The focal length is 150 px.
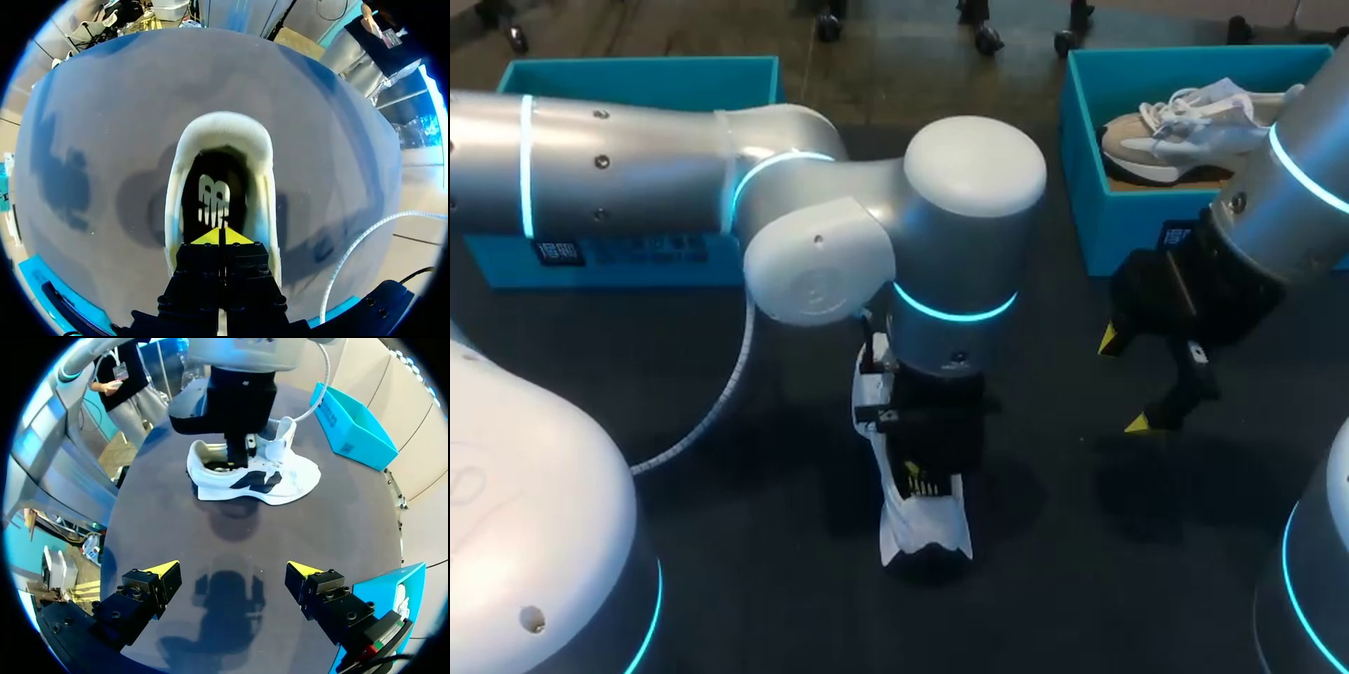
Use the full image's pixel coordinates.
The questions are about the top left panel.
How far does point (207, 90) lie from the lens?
17.8cm

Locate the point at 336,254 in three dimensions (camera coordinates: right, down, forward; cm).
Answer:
(22.6, 16.6, 19.5)

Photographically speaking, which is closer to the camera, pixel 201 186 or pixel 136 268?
pixel 201 186

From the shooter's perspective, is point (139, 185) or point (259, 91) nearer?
point (139, 185)

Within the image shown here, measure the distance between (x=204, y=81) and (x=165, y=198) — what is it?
0.164 metres

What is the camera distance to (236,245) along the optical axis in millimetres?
80

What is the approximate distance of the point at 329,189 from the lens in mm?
194

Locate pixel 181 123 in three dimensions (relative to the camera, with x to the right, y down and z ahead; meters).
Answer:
(-0.052, -0.060, 0.173)

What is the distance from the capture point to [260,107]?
7.30 inches

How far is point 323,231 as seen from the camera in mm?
191

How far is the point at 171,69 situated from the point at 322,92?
0.265 meters

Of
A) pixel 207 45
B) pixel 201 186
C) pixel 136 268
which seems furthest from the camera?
pixel 207 45

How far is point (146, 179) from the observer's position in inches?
6.51

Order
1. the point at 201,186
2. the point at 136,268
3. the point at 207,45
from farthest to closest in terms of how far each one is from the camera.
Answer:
the point at 207,45, the point at 136,268, the point at 201,186

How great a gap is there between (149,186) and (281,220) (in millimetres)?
177

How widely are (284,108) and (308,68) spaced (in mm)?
135

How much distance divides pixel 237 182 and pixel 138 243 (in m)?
0.159

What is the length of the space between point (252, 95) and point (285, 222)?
0.596ft

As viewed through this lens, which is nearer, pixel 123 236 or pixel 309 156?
pixel 123 236

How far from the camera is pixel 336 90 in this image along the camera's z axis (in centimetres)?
21.0

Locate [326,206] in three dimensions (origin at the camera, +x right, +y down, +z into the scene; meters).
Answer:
(0.168, 0.058, 0.192)

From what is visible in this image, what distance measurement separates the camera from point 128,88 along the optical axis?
0.541ft

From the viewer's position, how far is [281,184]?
184 mm
